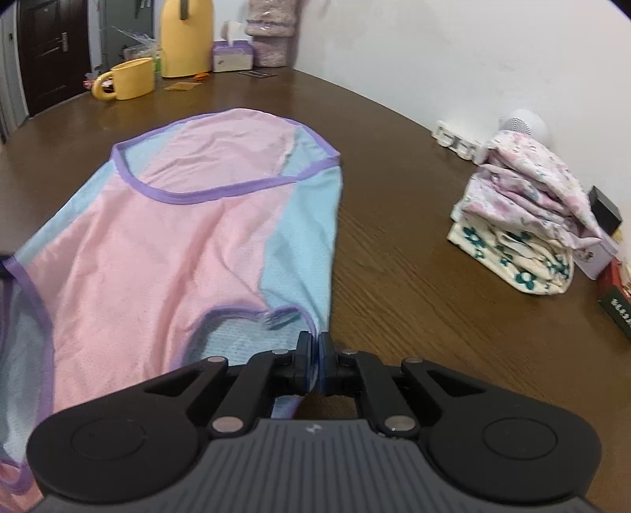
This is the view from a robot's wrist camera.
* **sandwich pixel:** Sandwich not found
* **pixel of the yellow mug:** <128, 79>
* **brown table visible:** 1
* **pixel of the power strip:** <453, 138>
